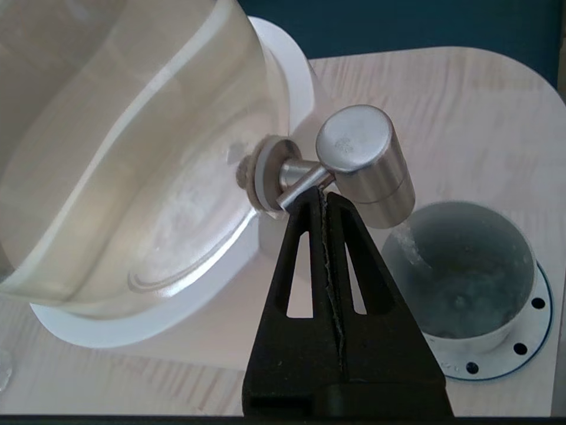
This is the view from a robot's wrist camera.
Of point (221, 244) and point (439, 256), which one is farther from the camera?
A: point (439, 256)
B: point (221, 244)
A
Guess how far point (560, 180) is from the lens.
A: 0.566 m
B: 0.331 m
B
camera distance: point (262, 37) less than point (513, 358)?
A: Yes
B: No
A
Depth of point (164, 300) from the viewer?
A: 0.292 m
B: 0.051 m
C: 0.091 m
D: 0.163 m
D
